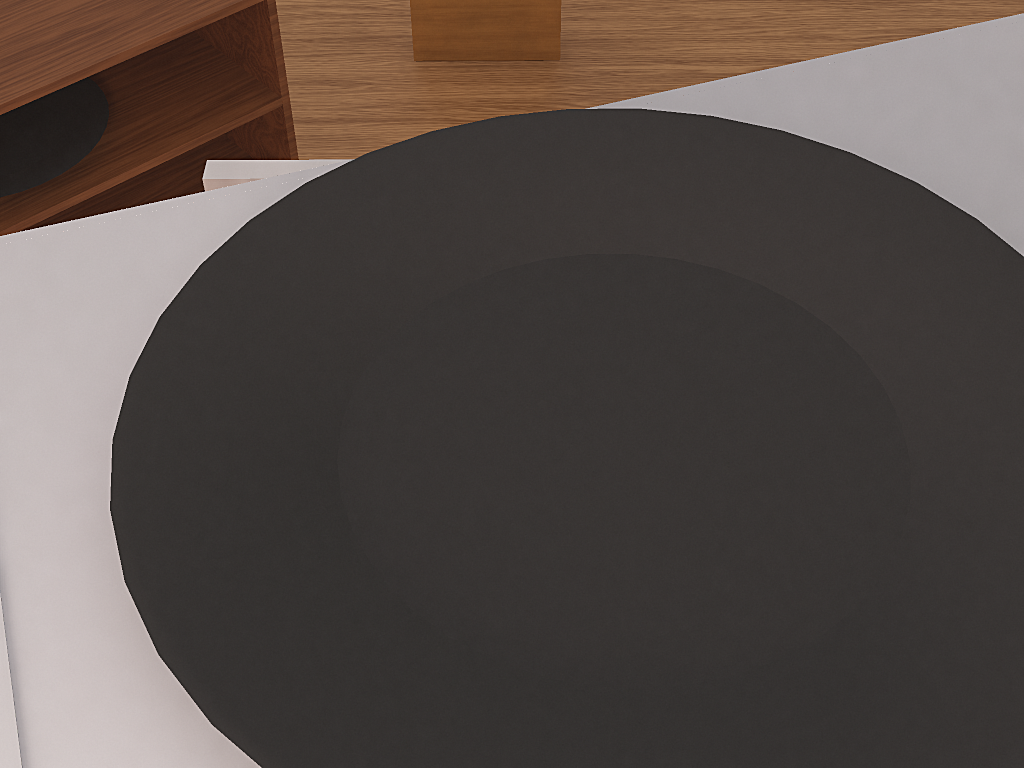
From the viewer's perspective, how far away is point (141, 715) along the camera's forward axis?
0.989 ft

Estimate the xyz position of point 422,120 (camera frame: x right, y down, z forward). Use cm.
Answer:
(-16.1, -47.5, 256.0)

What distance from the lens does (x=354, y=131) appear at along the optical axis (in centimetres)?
253.9

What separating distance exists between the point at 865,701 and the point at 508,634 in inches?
3.01

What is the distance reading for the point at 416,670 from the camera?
0.299 m

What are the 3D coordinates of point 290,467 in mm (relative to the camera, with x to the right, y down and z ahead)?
(-53, 20, 338)

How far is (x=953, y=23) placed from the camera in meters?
2.764

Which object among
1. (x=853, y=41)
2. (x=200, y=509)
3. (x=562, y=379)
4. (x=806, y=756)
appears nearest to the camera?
(x=806, y=756)

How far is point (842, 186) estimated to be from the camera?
39.9cm

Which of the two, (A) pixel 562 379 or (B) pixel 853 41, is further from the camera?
(B) pixel 853 41

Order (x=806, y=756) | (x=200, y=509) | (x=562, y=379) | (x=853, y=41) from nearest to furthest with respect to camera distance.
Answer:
(x=806, y=756), (x=200, y=509), (x=562, y=379), (x=853, y=41)

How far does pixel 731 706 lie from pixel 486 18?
244.0 centimetres

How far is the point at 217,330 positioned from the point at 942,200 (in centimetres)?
20.0

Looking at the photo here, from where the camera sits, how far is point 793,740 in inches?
11.19

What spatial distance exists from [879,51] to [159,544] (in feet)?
0.962

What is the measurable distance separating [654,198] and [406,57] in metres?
2.377

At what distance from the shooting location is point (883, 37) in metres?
2.732

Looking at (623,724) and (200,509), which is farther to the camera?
(200,509)

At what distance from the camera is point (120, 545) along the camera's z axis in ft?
1.024

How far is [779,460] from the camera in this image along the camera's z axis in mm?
344

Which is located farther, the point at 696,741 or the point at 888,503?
the point at 888,503

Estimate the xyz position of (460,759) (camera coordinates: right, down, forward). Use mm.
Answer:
(-10, 74, 280)

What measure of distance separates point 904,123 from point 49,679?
299 mm
